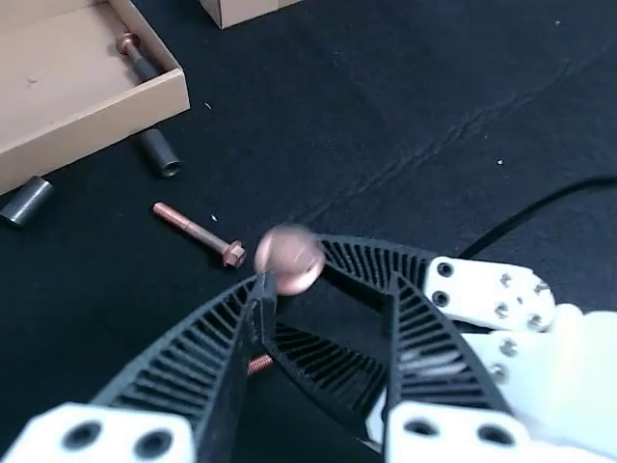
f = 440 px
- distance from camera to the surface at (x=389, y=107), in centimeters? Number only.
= 29.0
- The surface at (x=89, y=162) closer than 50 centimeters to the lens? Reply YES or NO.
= YES.
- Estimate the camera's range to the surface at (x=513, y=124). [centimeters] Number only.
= 30.2
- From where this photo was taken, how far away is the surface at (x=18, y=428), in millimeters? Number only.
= 189
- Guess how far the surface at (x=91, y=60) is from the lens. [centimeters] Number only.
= 25.1
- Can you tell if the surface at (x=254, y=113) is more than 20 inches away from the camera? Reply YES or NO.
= NO.
